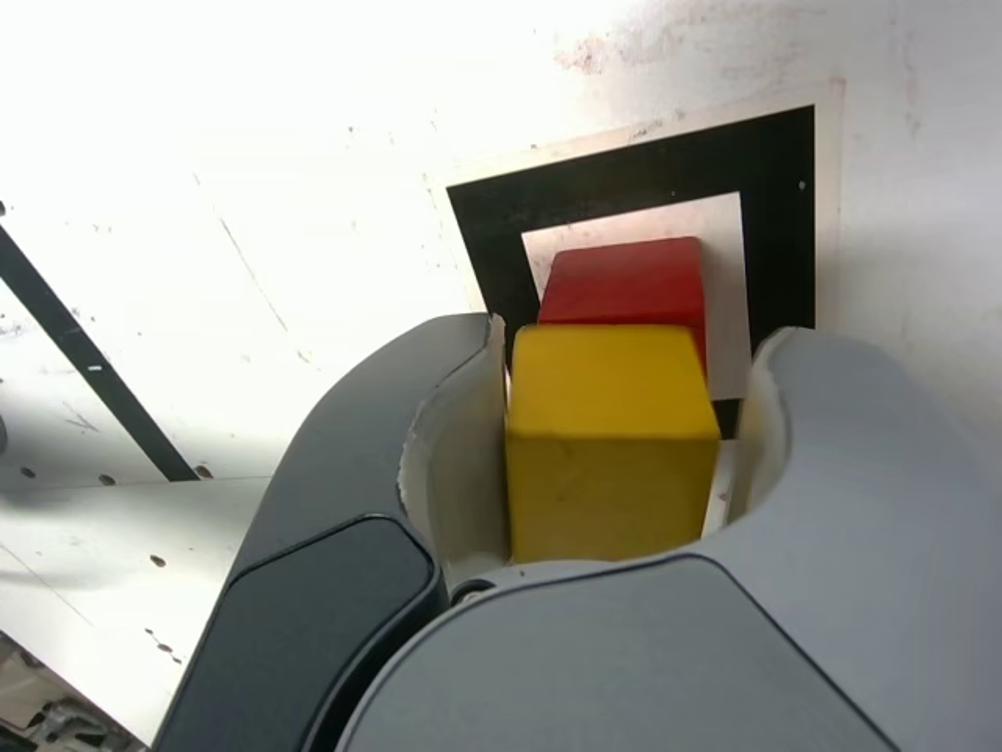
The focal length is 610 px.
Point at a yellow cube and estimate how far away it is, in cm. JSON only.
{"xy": [614, 437], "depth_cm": 11.2}
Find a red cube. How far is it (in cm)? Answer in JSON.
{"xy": [631, 282], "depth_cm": 15.7}
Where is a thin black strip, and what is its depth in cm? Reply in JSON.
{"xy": [22, 278], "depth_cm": 23.6}
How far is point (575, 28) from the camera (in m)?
0.147
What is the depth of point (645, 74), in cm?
15.0
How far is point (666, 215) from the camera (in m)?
0.170
